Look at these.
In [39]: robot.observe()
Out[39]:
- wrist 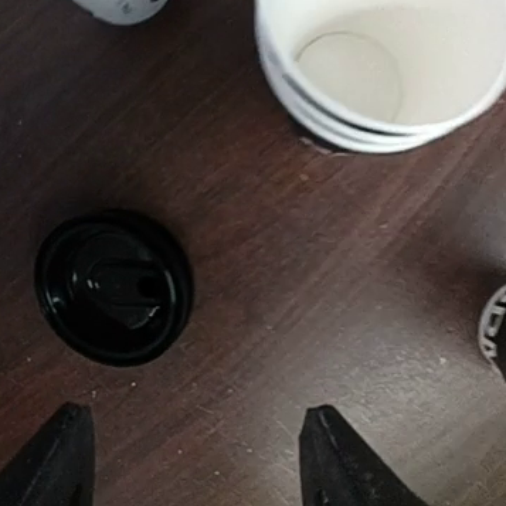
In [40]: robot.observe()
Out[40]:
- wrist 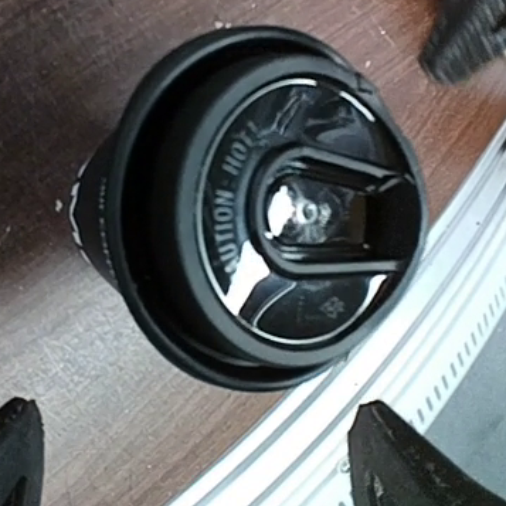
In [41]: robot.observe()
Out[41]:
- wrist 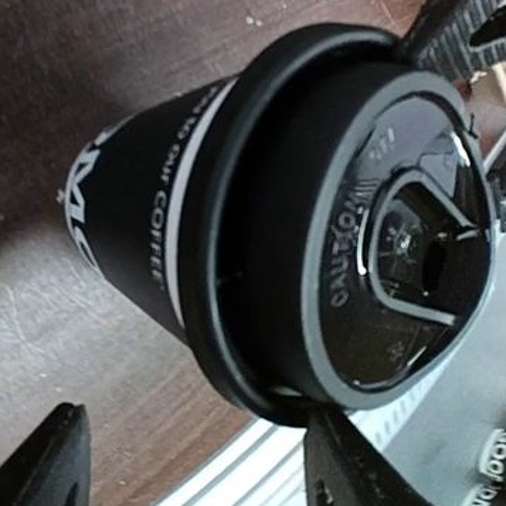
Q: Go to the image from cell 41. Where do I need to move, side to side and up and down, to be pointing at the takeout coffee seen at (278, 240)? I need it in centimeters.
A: Right by 1.2 cm, up by 4.8 cm
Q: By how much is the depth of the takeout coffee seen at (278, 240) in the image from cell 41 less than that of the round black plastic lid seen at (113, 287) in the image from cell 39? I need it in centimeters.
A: 19.3 cm
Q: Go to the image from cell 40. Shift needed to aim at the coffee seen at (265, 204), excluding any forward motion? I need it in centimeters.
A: Right by 1.3 cm, up by 4.2 cm
